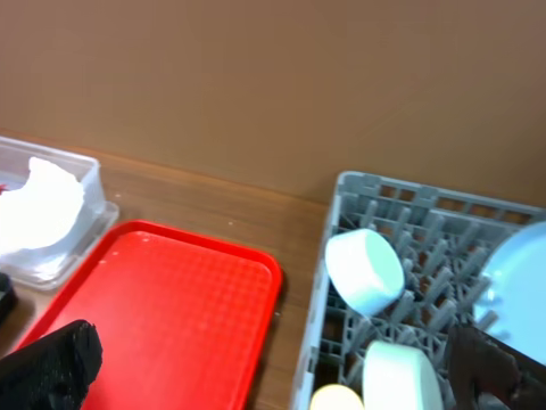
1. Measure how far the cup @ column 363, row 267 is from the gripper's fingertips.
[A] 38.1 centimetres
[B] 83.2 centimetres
[A]
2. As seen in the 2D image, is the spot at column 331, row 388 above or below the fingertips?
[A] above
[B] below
[B]
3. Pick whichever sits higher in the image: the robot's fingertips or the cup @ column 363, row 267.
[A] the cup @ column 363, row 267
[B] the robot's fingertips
[A]
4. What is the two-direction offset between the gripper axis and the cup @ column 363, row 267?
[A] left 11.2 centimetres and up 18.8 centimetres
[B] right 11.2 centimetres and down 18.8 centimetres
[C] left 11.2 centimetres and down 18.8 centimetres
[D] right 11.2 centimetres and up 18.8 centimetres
[B]
